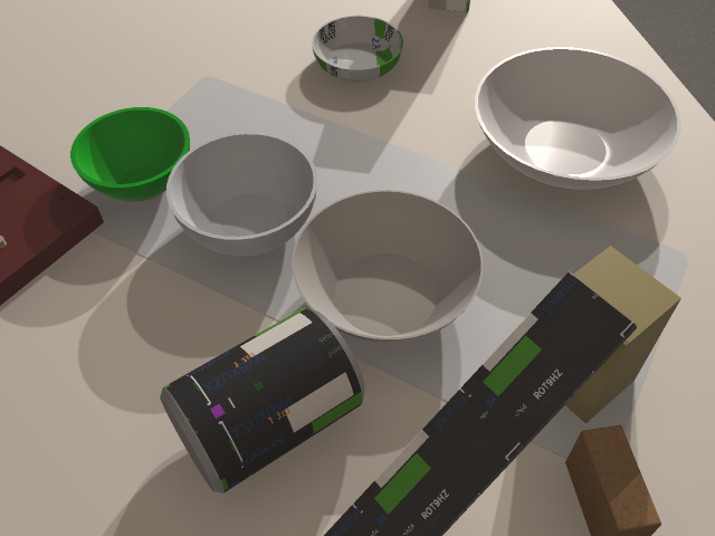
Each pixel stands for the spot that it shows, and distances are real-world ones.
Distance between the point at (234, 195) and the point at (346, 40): 23.7cm
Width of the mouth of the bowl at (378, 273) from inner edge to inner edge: 13.3cm
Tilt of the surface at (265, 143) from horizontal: 81°
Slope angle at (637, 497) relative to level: 0°
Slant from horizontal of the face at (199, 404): 3°
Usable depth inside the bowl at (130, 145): 4.2cm
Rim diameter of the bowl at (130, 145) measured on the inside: 8.8cm
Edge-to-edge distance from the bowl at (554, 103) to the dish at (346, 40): 9.6cm
